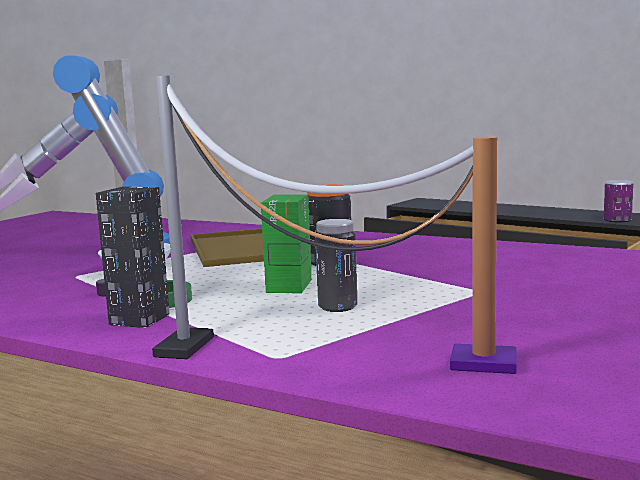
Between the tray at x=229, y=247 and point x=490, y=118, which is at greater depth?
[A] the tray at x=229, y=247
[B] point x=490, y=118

B

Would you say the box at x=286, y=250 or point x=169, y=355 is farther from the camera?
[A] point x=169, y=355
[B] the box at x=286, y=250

B

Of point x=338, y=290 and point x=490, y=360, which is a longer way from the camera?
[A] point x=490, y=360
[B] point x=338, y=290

B

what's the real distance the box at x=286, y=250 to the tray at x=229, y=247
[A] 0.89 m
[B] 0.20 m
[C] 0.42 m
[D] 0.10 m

C

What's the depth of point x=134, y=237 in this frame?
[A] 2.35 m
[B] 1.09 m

B

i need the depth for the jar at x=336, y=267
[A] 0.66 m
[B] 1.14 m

B

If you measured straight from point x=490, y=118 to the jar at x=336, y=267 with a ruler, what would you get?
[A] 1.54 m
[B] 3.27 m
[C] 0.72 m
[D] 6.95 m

B

